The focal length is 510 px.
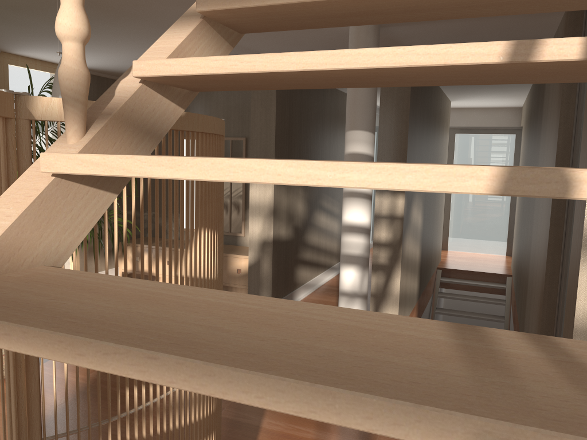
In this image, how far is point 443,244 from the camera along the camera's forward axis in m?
8.75

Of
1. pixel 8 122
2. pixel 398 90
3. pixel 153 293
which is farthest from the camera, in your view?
pixel 398 90

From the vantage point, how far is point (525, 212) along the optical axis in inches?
203

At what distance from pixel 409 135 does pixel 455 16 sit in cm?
325

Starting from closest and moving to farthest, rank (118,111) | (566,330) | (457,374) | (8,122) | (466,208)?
(457,374) → (118,111) → (8,122) → (566,330) → (466,208)

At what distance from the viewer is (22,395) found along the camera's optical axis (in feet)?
3.66

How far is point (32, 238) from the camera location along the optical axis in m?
0.75

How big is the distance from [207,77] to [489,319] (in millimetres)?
6430

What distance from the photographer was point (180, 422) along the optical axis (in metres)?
1.49

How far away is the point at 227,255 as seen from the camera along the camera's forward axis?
5.54m

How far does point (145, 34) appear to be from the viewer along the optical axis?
12.4ft

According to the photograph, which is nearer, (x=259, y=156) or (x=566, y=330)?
(x=566, y=330)

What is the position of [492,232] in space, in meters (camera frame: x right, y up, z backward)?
(3.31, -0.21, -8.45)

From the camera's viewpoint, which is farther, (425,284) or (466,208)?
(466,208)

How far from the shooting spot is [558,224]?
2.86 m

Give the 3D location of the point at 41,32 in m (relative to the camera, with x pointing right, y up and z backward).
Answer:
(-1.89, 1.41, -3.81)

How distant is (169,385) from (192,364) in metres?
0.03

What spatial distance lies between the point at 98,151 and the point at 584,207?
1.67 m

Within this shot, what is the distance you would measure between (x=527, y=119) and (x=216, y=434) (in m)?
5.67

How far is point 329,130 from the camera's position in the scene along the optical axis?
610 cm

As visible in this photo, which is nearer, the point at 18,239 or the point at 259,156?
the point at 18,239

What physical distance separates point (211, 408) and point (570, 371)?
4.73 ft

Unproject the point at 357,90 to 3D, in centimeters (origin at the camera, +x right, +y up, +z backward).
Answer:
(42, 84, -331)
